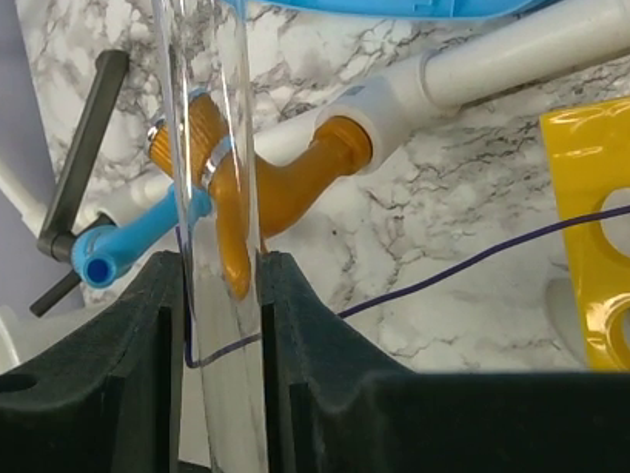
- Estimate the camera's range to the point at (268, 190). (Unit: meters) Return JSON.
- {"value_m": 0.239}
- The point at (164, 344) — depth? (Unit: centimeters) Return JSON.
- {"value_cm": 10.6}
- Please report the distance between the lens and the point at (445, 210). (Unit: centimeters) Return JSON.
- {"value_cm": 32.3}
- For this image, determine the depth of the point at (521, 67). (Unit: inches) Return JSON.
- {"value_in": 9.7}
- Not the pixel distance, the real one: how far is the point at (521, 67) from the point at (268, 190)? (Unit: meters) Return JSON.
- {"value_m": 0.113}
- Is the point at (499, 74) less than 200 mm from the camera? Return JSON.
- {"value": false}
